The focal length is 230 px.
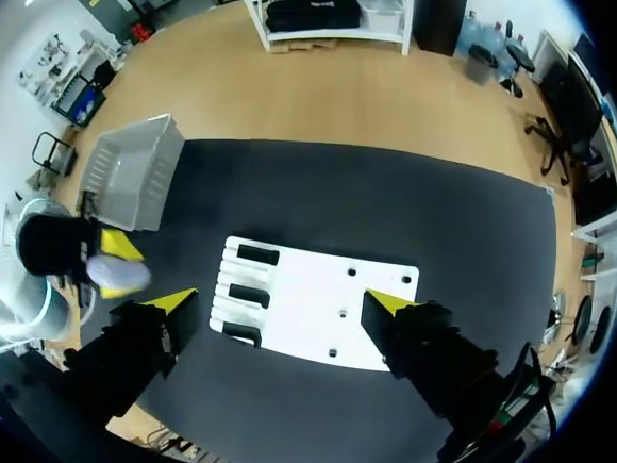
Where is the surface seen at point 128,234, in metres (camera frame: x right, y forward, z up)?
(-0.409, 0.395, -0.016)

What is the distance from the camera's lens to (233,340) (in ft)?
1.044

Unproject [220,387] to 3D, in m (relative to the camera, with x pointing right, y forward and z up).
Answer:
(-0.144, 0.303, -0.279)

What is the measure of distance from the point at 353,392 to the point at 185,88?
2299mm

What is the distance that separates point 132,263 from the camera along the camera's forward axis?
0.142 m

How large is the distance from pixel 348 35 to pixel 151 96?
2.014 metres

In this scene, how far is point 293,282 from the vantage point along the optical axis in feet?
1.044

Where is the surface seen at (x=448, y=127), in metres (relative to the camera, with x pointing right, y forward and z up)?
(0.900, 1.107, 0.627)

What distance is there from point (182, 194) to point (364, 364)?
43.7cm

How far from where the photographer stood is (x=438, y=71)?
1.181 metres

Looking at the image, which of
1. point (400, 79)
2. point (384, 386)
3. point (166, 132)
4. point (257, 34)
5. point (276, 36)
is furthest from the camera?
point (257, 34)

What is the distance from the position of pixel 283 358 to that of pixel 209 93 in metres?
1.902

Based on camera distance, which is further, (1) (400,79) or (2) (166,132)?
(1) (400,79)

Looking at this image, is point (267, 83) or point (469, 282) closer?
point (469, 282)

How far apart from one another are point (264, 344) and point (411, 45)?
2.182 metres

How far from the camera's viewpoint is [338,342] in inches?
11.51

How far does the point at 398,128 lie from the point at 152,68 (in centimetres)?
295.6

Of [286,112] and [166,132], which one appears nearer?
[166,132]

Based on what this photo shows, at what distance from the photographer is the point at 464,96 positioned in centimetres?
111.6

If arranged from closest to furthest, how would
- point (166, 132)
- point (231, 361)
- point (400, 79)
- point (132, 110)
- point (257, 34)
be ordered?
point (231, 361) → point (166, 132) → point (400, 79) → point (257, 34) → point (132, 110)

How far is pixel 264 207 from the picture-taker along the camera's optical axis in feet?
1.165

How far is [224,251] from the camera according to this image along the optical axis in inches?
13.44

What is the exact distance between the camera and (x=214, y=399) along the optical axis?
0.299 metres
